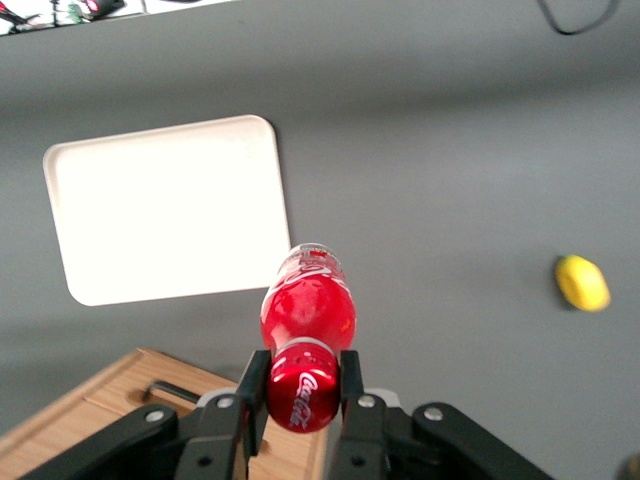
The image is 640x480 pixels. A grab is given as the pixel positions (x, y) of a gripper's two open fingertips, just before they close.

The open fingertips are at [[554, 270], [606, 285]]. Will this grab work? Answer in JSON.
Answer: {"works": true}

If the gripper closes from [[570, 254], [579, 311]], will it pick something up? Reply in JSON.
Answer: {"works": true}

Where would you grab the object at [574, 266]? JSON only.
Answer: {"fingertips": [[555, 292], [603, 272]]}

